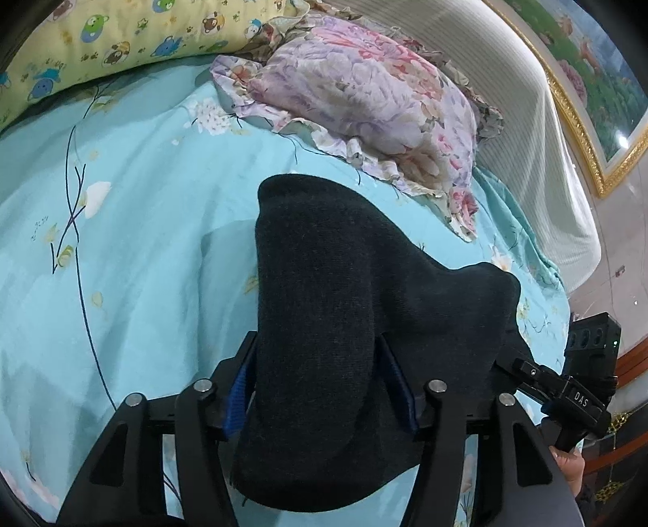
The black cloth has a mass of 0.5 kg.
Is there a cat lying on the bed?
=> No, there isn't.
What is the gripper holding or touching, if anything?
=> It is holding a piece of black cloth.
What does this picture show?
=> A black gripper is over a bed with a light blue floral sheet and patterned pillows, with a piece of dark cloth between its jaws and another black gripper and a hand at the right.
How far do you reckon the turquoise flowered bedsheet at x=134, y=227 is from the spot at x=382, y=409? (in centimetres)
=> Roughly 16.5 centimeters in a straight line.
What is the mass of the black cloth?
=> The black cloth has a mass of 0.5 kg.
